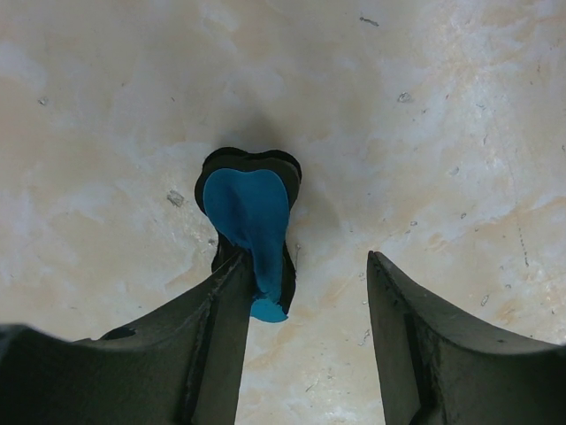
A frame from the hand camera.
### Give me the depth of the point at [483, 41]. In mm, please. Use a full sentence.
The estimated depth of the point at [483, 41] from the camera is 137 millimeters.

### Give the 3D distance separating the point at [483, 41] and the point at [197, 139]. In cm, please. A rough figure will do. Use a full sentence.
The 3D distance between the point at [483, 41] and the point at [197, 139] comes to 12 centimeters.

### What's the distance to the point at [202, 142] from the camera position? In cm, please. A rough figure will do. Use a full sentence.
The point at [202, 142] lies at roughly 16 centimeters from the camera.

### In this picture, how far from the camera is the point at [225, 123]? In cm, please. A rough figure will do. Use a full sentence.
The point at [225, 123] appears at a camera distance of 16 centimeters.

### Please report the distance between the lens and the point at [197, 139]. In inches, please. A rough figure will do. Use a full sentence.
The distance from the camera to the point at [197, 139] is 6 inches.

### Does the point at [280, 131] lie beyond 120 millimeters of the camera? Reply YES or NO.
YES

